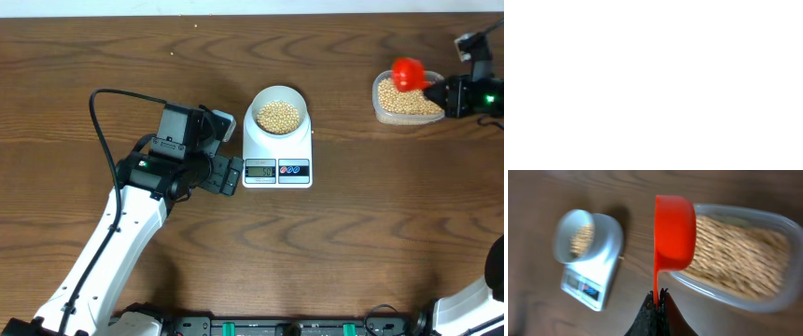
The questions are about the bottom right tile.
1. I want to know how far point (615,229) is from point (777,187). Measure in centimeters. Format: JSON
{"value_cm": 31.0}
2. Are the camera and point (759,235) separated by more than 50 cm? Format: JSON
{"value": false}
3. Say the depth of point (664,300). Measure in centimeters. Format: JSON
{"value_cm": 8.1}
4. Which object has the greater depth, point (695,327) or point (615,229)? Format: JSON
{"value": "point (615,229)"}
5. Estimate the real-world distance between point (644,255) and point (664,300). Measure in centimeters. Format: JSON
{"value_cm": 24.8}
6. How far apart, point to point, are point (637,256) and point (759,235)? Measure in centimeters. Format: JSON
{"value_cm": 22.7}
